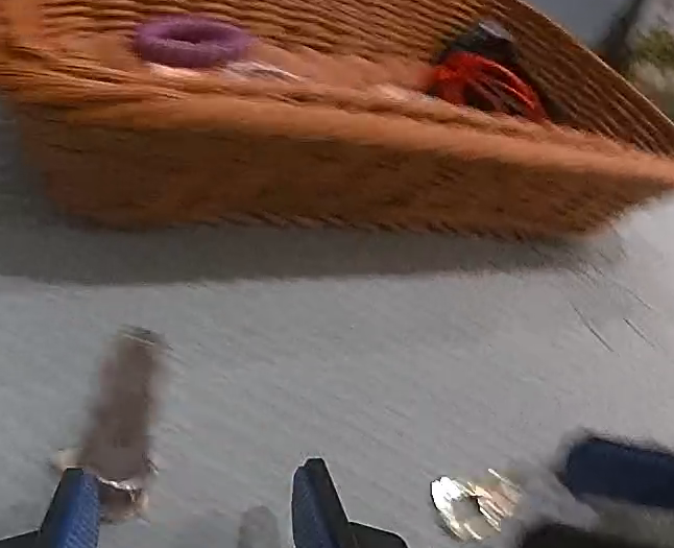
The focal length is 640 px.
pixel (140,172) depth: 6 in
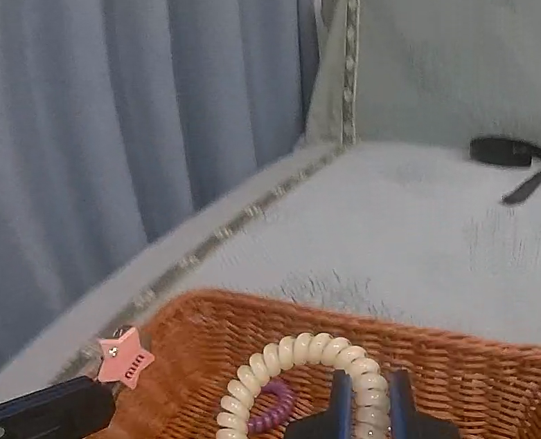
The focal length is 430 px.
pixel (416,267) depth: 17 in
